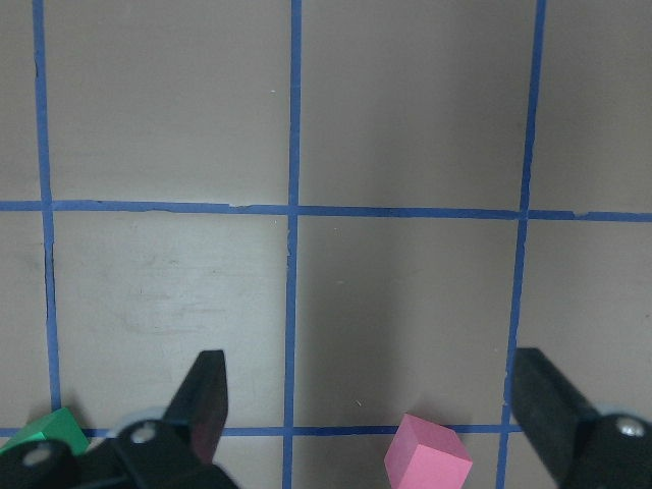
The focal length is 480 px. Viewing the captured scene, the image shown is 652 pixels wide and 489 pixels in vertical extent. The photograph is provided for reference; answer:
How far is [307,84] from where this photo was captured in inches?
18.23

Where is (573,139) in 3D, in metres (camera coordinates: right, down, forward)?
(0.246, -0.107, 0.489)

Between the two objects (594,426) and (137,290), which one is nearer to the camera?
(594,426)

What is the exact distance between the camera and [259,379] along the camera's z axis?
1.633ft

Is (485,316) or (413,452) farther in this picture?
(485,316)

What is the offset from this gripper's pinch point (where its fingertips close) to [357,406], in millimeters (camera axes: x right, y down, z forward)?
(13, 137, 350)

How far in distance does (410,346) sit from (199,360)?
0.395 metres

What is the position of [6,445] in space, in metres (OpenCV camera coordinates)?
(-0.308, 0.191, 0.444)

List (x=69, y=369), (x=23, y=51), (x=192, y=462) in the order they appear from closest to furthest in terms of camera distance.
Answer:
(x=192, y=462), (x=23, y=51), (x=69, y=369)

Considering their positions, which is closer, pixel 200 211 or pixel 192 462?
pixel 192 462

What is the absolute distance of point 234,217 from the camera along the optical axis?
47.4 cm

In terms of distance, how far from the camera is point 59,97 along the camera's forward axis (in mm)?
448

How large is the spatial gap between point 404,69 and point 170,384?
0.397m

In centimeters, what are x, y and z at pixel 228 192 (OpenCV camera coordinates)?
(-10.4, -5.0, 47.1)

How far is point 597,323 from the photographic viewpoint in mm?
517

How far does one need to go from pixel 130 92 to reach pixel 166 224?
0.425 ft

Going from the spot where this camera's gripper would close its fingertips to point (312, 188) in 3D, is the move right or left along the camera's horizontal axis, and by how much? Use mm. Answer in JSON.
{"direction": "left", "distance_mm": 34}

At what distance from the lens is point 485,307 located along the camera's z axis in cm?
50.5

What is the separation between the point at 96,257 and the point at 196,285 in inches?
3.96

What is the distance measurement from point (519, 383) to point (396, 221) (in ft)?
1.164

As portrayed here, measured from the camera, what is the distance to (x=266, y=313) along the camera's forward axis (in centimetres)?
48.9

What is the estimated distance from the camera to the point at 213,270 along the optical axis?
0.480 metres

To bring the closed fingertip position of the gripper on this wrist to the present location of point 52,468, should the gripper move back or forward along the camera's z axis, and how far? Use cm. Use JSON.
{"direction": "back", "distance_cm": 7.0}

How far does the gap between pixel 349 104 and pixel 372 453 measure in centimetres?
37.0

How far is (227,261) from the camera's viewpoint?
0.480 meters

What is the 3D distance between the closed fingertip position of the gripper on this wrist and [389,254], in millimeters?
336

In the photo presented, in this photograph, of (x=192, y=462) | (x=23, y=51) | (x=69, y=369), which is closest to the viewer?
(x=192, y=462)
